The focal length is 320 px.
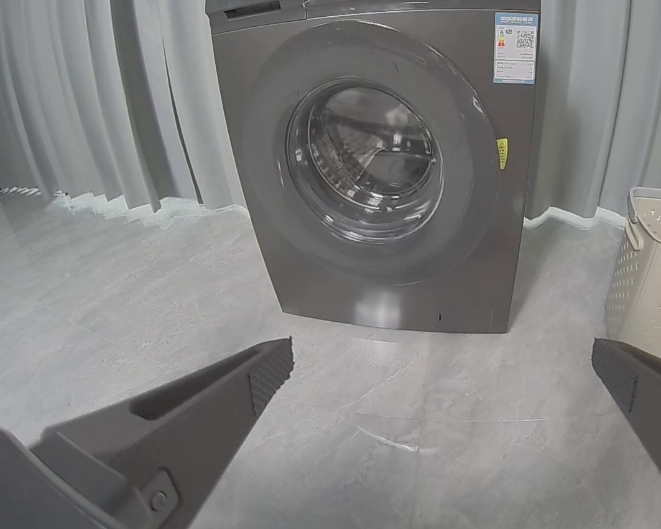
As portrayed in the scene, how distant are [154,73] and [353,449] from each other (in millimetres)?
1524

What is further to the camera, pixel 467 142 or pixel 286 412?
pixel 286 412

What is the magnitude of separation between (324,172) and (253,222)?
222 millimetres

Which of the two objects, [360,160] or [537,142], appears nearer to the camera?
[360,160]

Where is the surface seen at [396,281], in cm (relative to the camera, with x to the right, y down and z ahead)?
(12.8, 3.6, 64.5)

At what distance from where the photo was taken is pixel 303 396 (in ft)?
2.473

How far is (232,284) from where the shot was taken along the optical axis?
44.38 inches

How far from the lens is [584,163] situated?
0.874m

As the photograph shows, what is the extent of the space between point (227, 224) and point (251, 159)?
90.0 centimetres

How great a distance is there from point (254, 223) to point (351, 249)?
0.831 ft

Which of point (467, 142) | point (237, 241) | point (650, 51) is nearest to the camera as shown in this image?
point (467, 142)

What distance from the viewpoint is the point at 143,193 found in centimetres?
152.2

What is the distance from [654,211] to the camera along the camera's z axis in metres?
0.504

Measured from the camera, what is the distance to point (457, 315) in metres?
0.728

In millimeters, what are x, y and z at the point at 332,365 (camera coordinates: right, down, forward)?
(-2, 243, 805)

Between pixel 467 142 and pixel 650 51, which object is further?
pixel 650 51

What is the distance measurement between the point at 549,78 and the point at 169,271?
59.11 inches

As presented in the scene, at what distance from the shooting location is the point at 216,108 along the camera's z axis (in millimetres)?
1267

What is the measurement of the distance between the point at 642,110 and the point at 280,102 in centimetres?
115.8

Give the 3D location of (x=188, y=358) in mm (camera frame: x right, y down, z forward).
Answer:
(-388, 259, 899)

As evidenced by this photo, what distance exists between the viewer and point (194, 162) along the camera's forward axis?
56.37 inches

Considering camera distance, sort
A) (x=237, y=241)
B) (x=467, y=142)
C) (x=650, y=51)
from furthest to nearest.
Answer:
(x=237, y=241) > (x=650, y=51) > (x=467, y=142)

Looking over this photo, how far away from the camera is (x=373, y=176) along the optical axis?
708 mm
